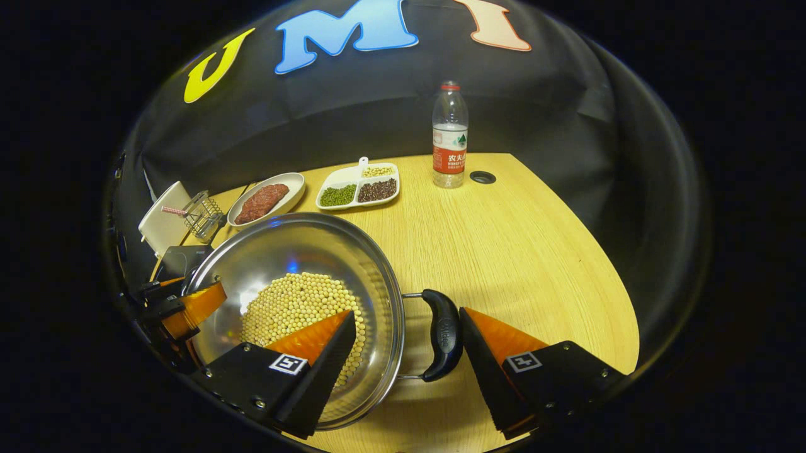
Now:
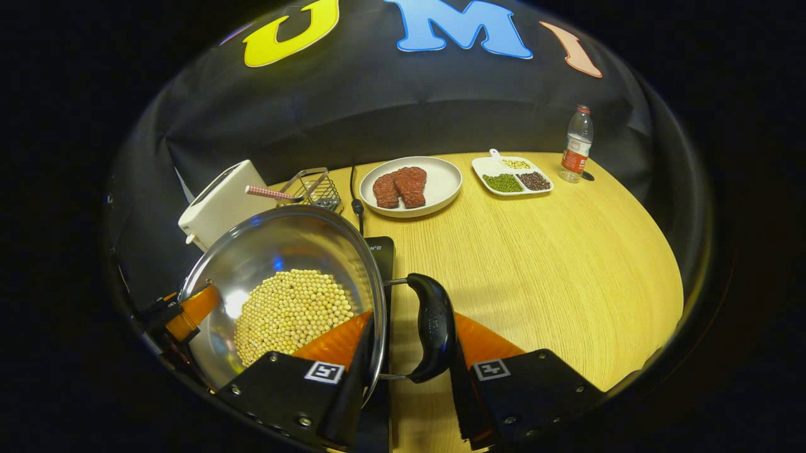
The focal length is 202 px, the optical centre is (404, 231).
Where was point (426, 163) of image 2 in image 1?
[292, 179]
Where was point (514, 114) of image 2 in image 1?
[388, 115]
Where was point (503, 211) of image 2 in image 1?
hidden
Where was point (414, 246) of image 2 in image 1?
hidden
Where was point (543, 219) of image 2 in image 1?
hidden
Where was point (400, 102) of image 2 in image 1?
[276, 124]
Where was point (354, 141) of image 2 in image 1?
[250, 161]
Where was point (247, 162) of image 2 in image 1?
[177, 183]
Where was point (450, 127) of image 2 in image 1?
[320, 140]
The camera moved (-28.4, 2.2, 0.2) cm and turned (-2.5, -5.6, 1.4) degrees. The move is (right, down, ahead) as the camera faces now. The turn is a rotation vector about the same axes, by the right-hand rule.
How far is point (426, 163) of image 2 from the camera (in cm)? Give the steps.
In image 1: (292, 179)
Lens distortion: too large to triangulate
Estimated depth ≈ 44.4 cm
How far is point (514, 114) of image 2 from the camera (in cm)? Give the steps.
In image 1: (388, 115)
Lens distortion: too large to triangulate
Estimated depth ≈ 37.7 cm
